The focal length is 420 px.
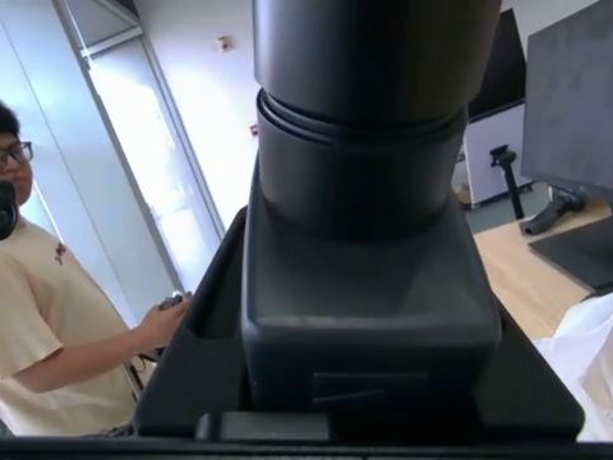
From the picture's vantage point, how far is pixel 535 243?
787 mm

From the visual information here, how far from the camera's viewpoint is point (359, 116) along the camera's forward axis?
0.200ft

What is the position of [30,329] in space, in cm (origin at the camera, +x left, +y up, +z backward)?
(52.1, -18.7, -77.1)

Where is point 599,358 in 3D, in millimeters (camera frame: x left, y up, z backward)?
(-310, -136, -436)

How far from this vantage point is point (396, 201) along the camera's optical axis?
0.069 metres

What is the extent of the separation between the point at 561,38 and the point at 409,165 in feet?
2.760

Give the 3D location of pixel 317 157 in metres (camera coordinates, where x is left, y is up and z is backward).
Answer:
(-0.002, 0.011, -0.065)

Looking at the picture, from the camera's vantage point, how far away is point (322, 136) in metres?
0.064

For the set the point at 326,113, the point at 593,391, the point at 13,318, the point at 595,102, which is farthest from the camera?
the point at 13,318

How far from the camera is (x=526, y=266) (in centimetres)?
73.1

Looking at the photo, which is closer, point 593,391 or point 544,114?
point 593,391

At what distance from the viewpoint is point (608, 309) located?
1.373 ft

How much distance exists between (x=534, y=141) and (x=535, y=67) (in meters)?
0.151

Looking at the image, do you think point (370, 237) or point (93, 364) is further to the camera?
point (93, 364)

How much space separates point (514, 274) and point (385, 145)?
2.477 feet

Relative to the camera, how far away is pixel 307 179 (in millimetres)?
68

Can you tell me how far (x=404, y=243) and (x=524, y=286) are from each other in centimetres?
69.1

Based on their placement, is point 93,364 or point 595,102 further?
point 93,364

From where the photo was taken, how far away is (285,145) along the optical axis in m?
0.068

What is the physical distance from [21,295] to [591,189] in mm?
1042

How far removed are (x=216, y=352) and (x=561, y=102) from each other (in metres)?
0.864

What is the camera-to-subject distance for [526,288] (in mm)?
663

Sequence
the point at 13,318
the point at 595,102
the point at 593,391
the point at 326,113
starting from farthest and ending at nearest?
the point at 13,318 → the point at 595,102 → the point at 593,391 → the point at 326,113
